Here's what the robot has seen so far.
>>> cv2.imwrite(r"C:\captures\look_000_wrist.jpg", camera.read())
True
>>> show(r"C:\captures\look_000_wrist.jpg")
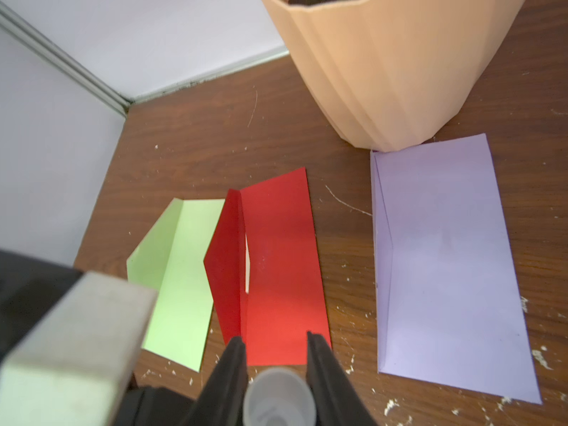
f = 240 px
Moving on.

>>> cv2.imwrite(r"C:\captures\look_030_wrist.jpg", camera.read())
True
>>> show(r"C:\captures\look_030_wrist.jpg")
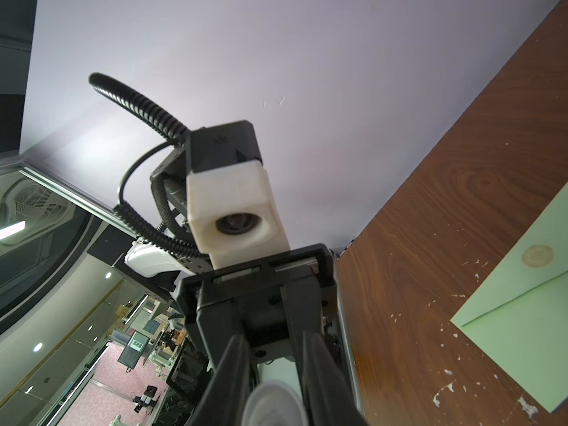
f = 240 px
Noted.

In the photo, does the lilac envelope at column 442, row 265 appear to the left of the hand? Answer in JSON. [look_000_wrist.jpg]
{"estimate": false}
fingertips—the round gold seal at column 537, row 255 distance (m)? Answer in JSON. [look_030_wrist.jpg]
{"estimate_m": 0.379}
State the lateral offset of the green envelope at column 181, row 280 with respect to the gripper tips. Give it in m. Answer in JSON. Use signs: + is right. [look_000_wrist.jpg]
{"right_m": -0.145}
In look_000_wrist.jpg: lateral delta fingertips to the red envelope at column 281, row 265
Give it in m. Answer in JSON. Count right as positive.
{"right_m": 0.018}
